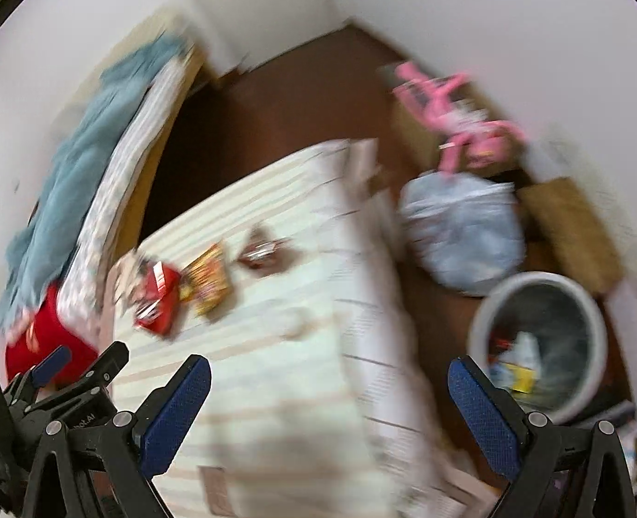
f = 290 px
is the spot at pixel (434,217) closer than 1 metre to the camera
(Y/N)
Y.
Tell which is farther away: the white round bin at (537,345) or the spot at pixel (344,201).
The white round bin at (537,345).
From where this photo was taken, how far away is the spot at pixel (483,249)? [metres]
0.62 metres.
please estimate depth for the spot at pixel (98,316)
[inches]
21 inches.
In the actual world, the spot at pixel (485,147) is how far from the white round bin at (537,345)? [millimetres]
475 millimetres.
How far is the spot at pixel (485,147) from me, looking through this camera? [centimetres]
56 centimetres.
